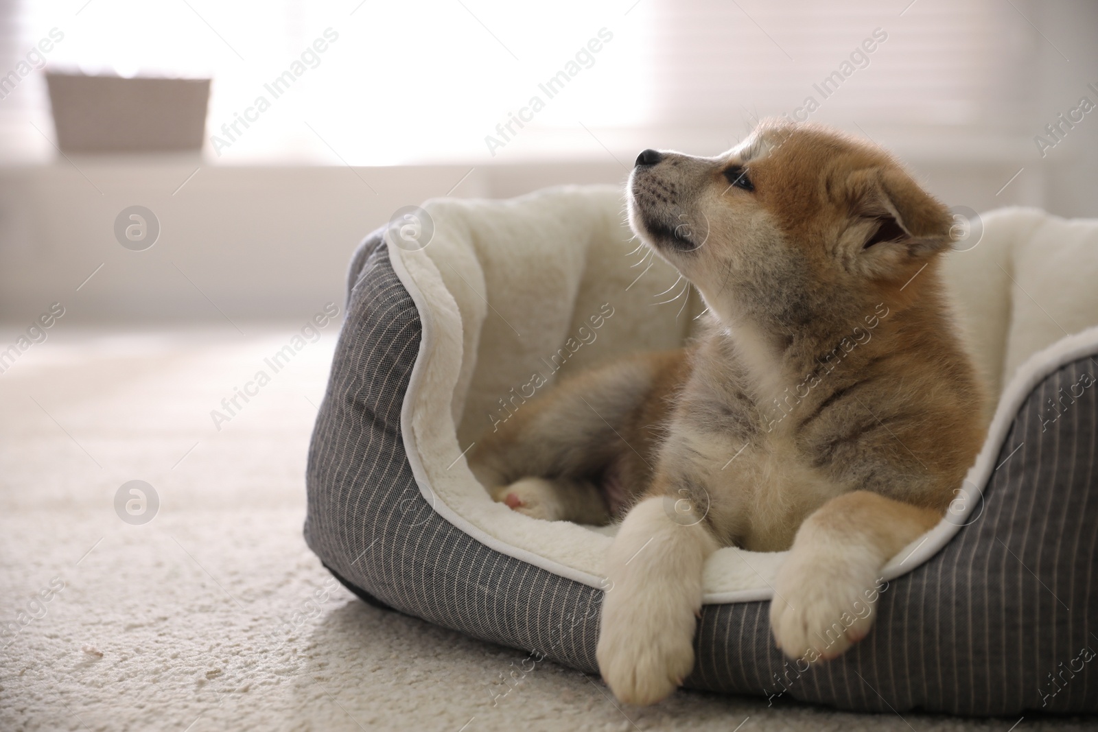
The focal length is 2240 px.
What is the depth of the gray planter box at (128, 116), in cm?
250.8
